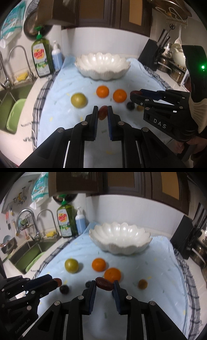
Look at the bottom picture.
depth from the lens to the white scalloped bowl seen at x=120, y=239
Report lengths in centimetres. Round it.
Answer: 40
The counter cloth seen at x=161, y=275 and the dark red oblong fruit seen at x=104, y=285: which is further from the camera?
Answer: counter cloth
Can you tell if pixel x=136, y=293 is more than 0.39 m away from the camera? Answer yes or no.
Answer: No
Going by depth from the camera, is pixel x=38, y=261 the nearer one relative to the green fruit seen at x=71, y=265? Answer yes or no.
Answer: No
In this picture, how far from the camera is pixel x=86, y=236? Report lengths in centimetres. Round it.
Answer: 46
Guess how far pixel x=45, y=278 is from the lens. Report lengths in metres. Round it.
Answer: 0.11
